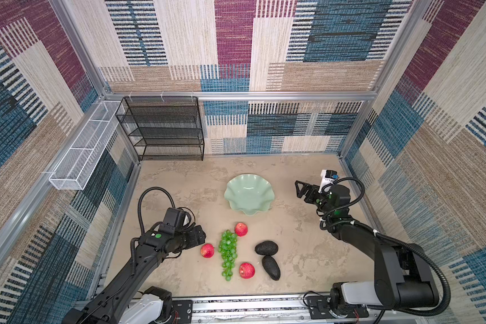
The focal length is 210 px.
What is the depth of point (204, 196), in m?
1.060
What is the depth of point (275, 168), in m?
1.182
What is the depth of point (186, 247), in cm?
73.2
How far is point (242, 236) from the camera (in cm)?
90.5
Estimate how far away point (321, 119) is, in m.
1.111
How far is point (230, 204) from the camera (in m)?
0.952
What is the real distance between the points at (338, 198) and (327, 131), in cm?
59.7
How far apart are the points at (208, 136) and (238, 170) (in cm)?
24.6
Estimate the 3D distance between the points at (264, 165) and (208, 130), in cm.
35.7
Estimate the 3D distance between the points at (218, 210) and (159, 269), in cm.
35.5
